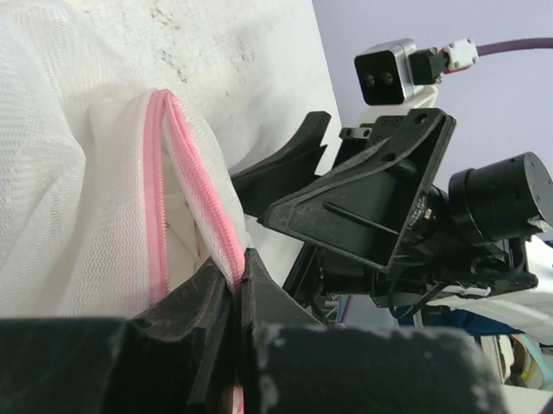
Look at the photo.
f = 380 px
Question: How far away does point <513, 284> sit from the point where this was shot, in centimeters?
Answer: The depth is 33.1 cm.

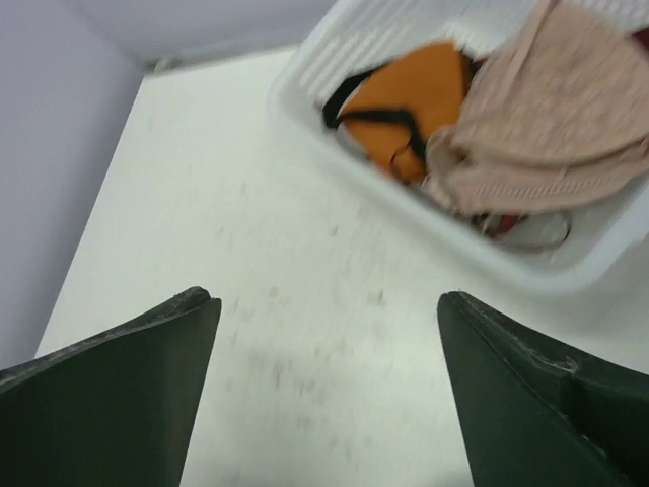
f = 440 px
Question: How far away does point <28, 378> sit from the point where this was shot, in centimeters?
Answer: The depth is 7.2 cm.

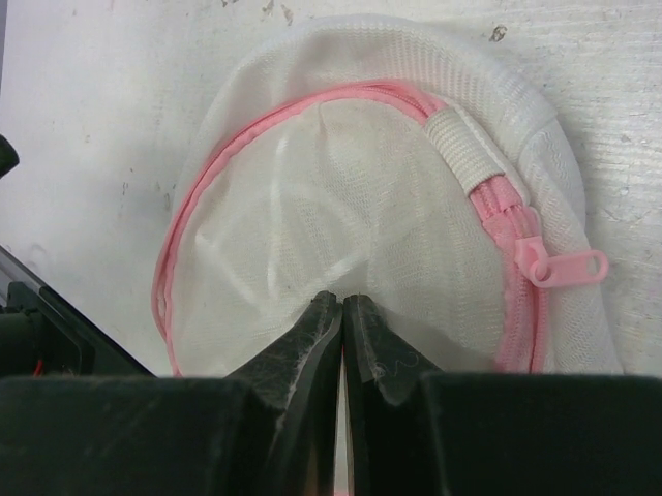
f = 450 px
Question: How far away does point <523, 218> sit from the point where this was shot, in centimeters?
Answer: The depth is 11.2 cm.

